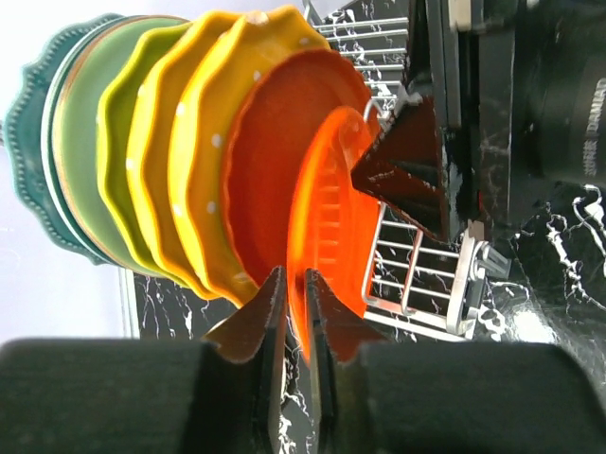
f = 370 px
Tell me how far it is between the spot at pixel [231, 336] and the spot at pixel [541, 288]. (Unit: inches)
Somewhere around 17 inches.
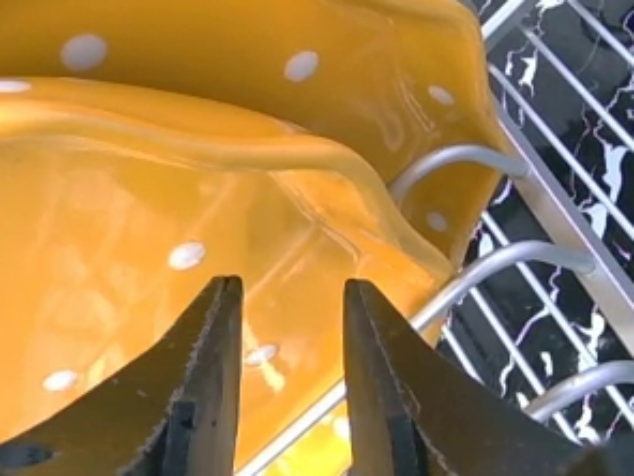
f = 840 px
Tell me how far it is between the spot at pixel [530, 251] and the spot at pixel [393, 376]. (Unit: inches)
Somewhere around 3 inches.
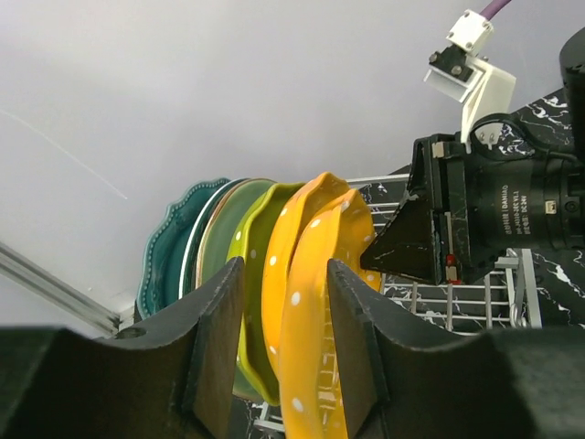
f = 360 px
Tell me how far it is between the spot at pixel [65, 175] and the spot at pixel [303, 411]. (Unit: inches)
Somewhere around 22 inches.
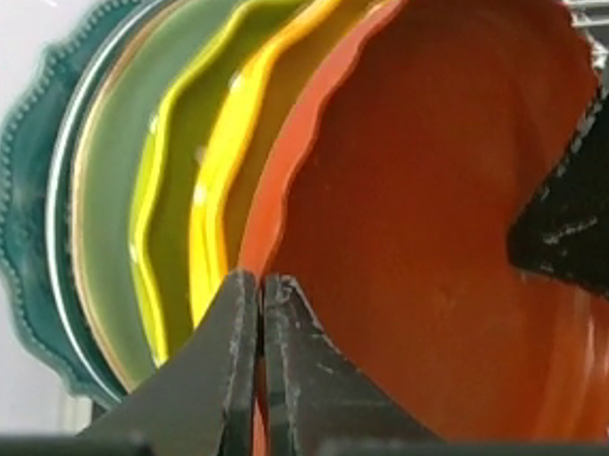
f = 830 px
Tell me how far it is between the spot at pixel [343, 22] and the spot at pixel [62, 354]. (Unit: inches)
Somewhere around 7 inches.
